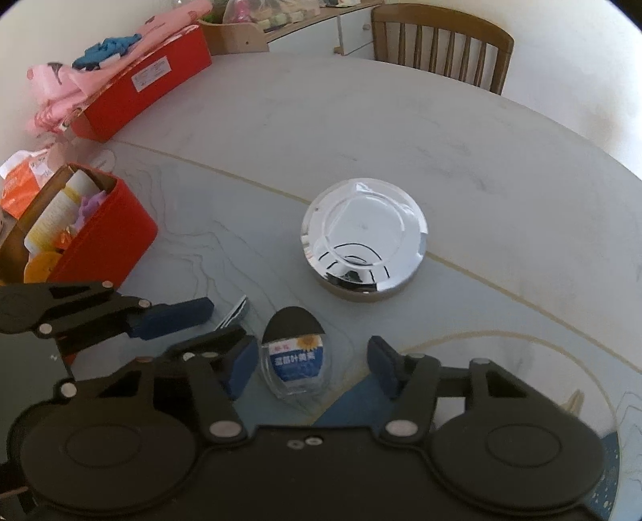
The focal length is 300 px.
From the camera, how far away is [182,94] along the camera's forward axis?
41.1cm

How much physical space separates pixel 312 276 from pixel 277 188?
0.09m

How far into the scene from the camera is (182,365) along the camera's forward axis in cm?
8.4

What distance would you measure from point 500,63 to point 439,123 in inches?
26.44

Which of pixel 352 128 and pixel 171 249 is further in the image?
pixel 352 128

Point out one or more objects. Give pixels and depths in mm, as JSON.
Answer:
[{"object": "chrome lid", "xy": [362, 237], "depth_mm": 171}, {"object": "longer red box", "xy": [144, 86], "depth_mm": 388}]

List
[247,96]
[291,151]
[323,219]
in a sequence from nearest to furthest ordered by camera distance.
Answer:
[323,219]
[291,151]
[247,96]

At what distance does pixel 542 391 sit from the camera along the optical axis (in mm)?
134

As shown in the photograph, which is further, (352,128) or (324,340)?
(352,128)

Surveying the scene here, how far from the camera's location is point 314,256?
173mm

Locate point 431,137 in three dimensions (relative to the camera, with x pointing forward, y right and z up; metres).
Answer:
(0.257, 0.115, 0.134)

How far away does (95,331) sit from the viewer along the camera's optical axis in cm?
12.2

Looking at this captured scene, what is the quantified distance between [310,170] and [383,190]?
9.3 cm

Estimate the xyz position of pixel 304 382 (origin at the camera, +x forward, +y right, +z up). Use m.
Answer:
(0.148, -0.005, -0.057)

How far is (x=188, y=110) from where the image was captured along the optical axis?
36.5 centimetres

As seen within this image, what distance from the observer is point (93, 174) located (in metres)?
0.23

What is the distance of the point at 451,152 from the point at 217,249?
0.23 meters

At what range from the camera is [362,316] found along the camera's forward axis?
17.9cm
